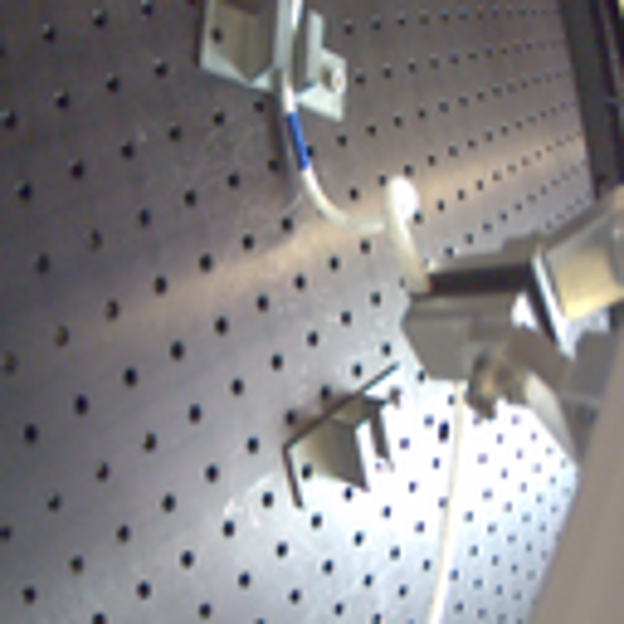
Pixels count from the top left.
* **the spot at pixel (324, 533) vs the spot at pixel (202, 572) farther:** the spot at pixel (324, 533)
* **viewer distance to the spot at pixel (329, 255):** 28.7 centimeters
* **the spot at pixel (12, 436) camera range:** 18.8 centimeters
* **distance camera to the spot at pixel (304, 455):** 27.4 centimeters
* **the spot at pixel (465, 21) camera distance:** 36.5 centimeters
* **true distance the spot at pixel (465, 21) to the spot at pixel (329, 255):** 20.0 centimeters
